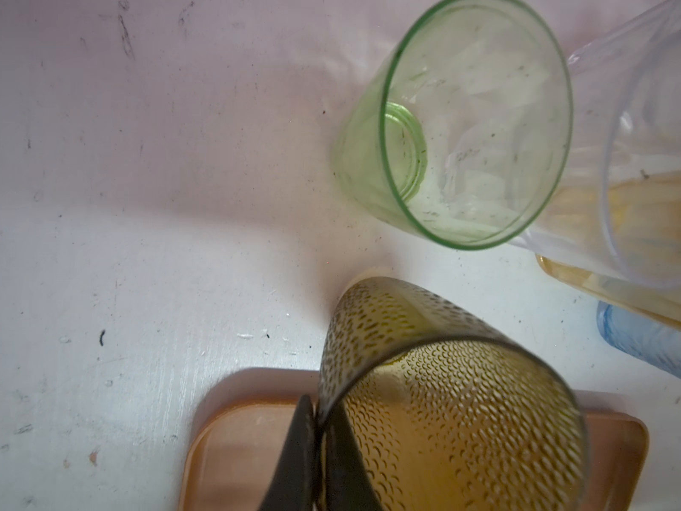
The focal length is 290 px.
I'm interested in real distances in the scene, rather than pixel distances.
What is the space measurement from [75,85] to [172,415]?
15.9cm

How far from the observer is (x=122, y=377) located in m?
0.141

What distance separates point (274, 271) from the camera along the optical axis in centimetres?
15.7

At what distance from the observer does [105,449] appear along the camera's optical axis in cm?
14.4

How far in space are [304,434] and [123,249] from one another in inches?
4.78

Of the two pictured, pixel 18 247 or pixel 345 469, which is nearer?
pixel 345 469

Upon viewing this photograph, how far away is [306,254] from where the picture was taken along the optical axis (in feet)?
0.530

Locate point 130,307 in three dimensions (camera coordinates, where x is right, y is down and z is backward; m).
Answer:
(-0.107, 0.025, -0.136)

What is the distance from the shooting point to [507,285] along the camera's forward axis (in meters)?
0.214

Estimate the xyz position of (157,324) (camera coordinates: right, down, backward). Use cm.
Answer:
(-9.6, 3.4, -14.2)

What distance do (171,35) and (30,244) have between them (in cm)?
11.0

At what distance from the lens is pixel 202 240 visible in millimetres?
142

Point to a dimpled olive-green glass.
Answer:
(450, 398)

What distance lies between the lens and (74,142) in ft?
0.387

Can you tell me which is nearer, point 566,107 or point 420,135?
point 566,107

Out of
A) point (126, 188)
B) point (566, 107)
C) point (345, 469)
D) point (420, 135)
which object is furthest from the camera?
point (420, 135)

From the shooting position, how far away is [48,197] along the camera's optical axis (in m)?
0.118

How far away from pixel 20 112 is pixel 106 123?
0.032m
